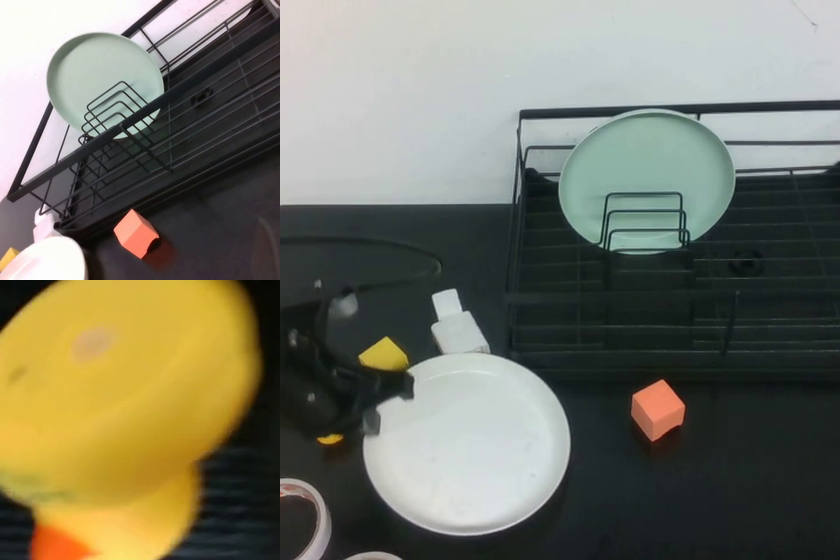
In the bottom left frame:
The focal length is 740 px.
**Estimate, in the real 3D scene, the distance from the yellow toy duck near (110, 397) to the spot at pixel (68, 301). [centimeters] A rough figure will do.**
Straight line: 2 cm.

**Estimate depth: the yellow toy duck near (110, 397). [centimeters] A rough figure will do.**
Close to 12 cm.

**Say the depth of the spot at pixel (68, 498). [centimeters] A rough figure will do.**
Looks like 13 cm.

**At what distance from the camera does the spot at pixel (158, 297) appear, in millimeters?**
Looks like 130 mm.

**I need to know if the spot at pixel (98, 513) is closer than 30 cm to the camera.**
Yes

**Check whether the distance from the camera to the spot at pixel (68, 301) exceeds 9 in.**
No

